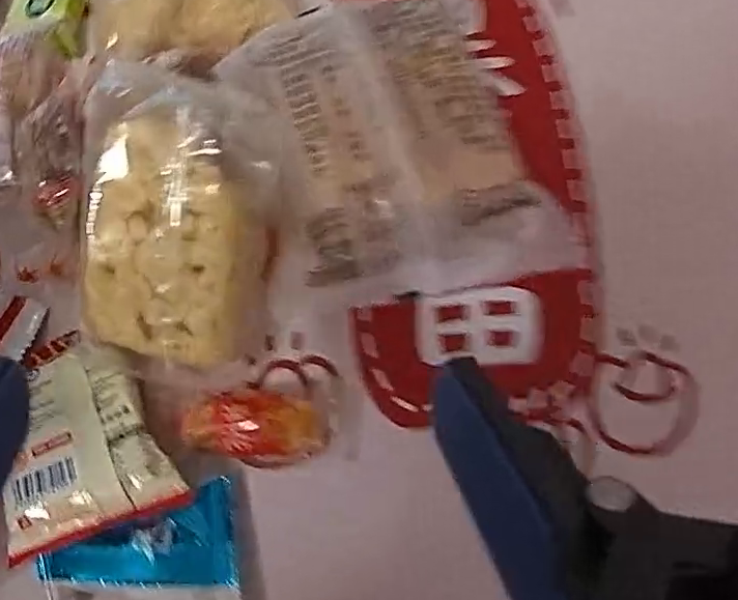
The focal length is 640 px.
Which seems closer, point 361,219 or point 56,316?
point 361,219

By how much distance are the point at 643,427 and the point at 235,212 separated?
161mm

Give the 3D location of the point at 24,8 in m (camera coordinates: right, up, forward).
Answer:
(-0.166, 0.141, 0.252)

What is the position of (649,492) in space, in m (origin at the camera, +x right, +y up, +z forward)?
(0.103, -0.071, 0.206)

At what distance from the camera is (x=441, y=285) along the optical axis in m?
0.218

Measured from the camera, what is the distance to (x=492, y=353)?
0.221 meters

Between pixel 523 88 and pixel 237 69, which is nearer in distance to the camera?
pixel 237 69

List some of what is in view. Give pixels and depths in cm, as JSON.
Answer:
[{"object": "blue packet", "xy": [144, 548], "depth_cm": 18.7}, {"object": "white barcode packet", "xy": [81, 445], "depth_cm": 19.3}, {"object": "small orange-red sweet", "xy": [255, 422], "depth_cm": 19.8}]

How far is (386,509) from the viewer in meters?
0.210

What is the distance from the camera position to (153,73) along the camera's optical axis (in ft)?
0.636

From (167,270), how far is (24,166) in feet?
0.288

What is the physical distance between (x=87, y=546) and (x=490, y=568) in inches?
5.29

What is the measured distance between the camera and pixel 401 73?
198mm

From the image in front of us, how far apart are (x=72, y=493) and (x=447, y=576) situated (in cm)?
12.7

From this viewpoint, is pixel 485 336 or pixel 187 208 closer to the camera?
pixel 187 208

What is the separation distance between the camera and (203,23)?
230mm

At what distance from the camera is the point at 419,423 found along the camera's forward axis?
216mm

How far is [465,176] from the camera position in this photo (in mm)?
195
